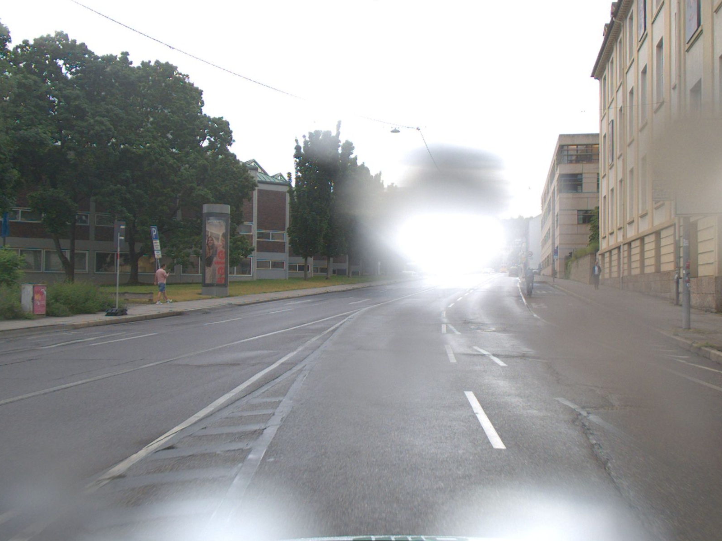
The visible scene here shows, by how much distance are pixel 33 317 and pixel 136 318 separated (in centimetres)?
330

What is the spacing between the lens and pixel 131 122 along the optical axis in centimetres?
5019

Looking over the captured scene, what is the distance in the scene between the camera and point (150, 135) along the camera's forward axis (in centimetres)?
5022

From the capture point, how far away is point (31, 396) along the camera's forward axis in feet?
31.4

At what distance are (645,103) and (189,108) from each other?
31866 millimetres

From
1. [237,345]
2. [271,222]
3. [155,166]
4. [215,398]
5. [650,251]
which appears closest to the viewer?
[215,398]

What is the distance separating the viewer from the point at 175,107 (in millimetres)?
52664

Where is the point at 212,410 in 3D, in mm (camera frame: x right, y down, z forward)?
(-1632, 1468, 8055)

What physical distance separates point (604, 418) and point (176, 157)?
4874 centimetres

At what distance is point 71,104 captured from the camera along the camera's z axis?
46.1 metres

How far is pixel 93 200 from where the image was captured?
58.6m

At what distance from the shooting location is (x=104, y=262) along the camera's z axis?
66.3 metres

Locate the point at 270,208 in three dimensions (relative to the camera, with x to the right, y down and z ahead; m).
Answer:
(-9.38, -6.18, 75.44)

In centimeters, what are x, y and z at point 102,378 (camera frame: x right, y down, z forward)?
(-383, 153, 1086)

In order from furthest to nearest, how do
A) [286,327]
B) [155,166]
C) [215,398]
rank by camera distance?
[155,166] → [286,327] → [215,398]

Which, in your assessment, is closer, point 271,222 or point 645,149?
point 645,149

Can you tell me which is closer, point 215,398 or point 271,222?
point 215,398

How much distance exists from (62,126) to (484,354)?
41706 millimetres

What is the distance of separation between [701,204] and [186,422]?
1451 centimetres

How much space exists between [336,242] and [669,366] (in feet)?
224

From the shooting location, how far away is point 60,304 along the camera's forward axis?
24.4 m

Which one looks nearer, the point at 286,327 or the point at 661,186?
the point at 661,186

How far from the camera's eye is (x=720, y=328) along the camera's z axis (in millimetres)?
16531
